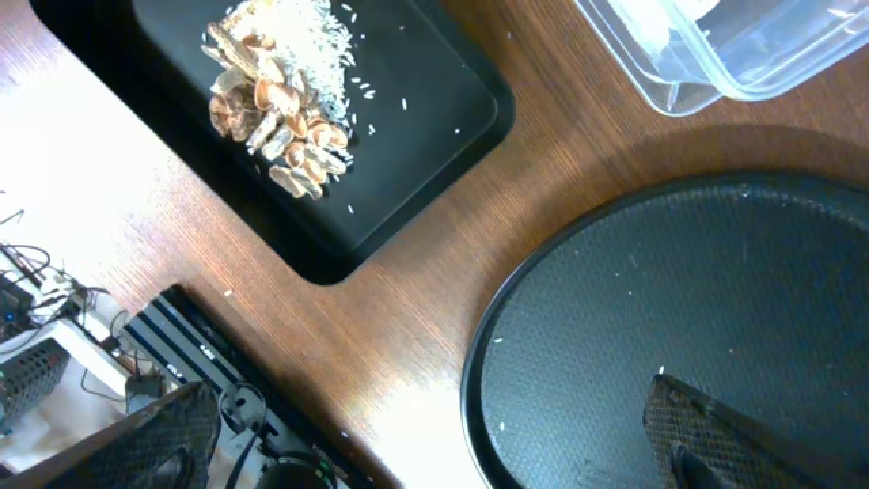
Give me the in-plane correction for aiming the gripper at the black tray seen at (133,38).
(a) 214 mm to the right; 68 mm down
(b) 214 mm to the left; 68 mm up
(c) 214 mm to the left; 68 mm down
(d) 214 mm to the right; 68 mm up
-> (b) 214 mm to the left; 68 mm up
In the direction the gripper is pointing, how far off is the black tray seen at (133,38)?
(a) 158 mm
(b) 271 mm
-> (b) 271 mm
